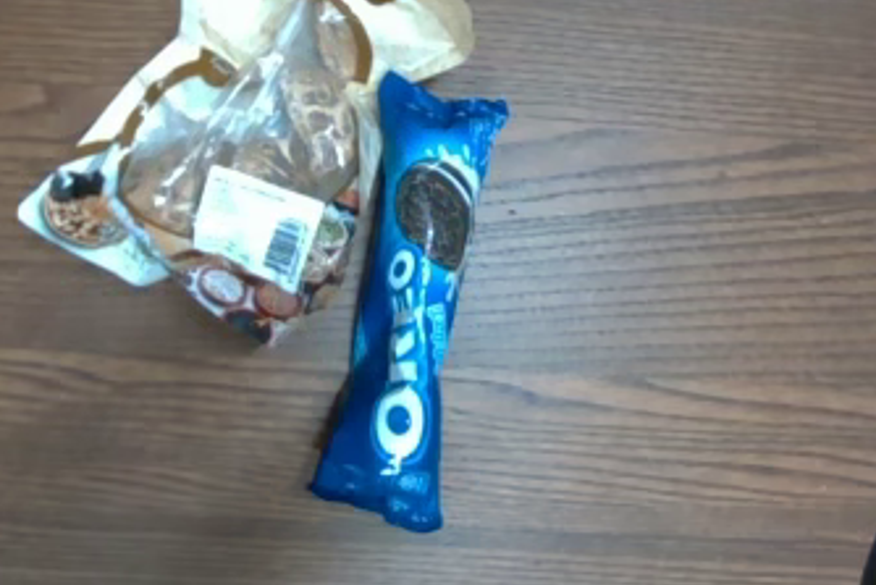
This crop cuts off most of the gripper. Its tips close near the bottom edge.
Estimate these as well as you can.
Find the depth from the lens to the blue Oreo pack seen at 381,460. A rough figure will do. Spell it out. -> three hundred sixty millimetres
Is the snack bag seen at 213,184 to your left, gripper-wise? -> yes
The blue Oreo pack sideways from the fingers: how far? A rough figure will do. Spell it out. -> eight millimetres left
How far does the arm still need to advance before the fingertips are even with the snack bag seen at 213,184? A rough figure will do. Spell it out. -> two hundred fifty-six millimetres
